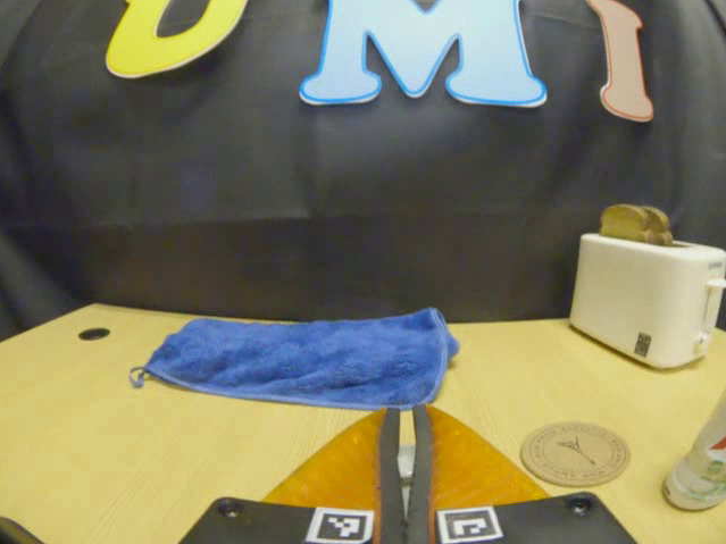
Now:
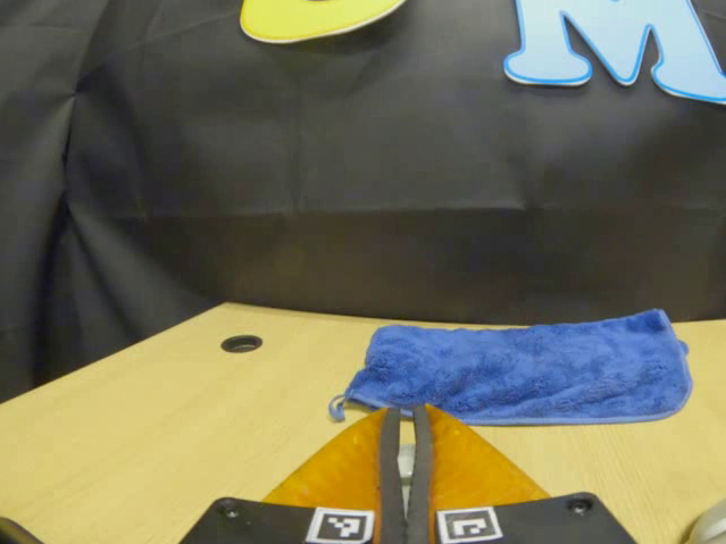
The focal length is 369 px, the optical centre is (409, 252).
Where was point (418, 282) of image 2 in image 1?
[229, 283]
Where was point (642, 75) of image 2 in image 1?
[434, 86]
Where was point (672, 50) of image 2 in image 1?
[475, 58]
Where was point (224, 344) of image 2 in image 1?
[81, 335]
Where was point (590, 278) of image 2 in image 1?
[379, 279]
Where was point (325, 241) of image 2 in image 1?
[157, 249]
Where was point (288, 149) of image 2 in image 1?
[131, 169]
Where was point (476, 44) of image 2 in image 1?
[287, 69]
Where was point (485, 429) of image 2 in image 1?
[238, 403]
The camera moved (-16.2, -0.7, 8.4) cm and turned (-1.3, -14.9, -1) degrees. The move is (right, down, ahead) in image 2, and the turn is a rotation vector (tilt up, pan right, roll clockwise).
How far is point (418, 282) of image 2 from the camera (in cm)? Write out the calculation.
Match in image 1: (229, 283)
Lens distortion: too large to triangulate
Depth ≈ 54.6 cm
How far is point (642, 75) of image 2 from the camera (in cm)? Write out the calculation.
Match in image 1: (434, 86)
Lens distortion: too large to triangulate
Depth ≈ 40.0 cm
